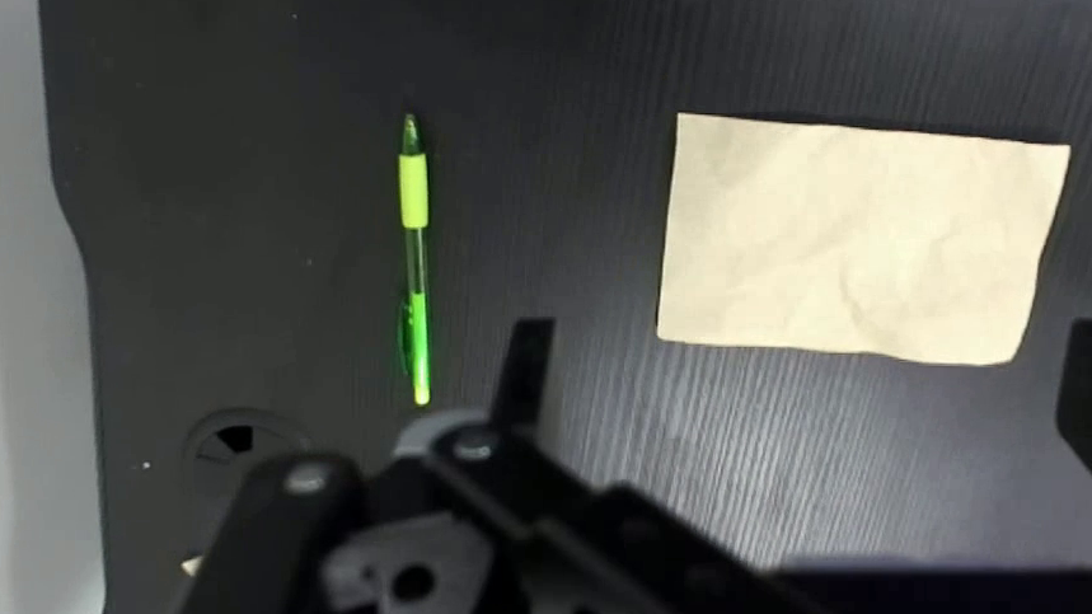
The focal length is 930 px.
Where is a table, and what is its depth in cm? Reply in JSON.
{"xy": [549, 206], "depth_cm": 41.4}
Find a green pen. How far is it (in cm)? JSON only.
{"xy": [418, 262], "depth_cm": 42.3}
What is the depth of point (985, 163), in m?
0.403
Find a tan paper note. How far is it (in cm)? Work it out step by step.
Pixel: (858, 239)
Edges: (666, 226), (1041, 257)
Size in pixels = sqrt((1041 - 666)**2 + (257 - 226)**2) = 376 px
Physical size ~ 16.9 cm
Depth = focal length * physical size / size in pixels = 930 * 16.9 / 376 = 41.8 cm
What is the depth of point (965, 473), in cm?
46.7
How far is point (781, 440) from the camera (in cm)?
46.1
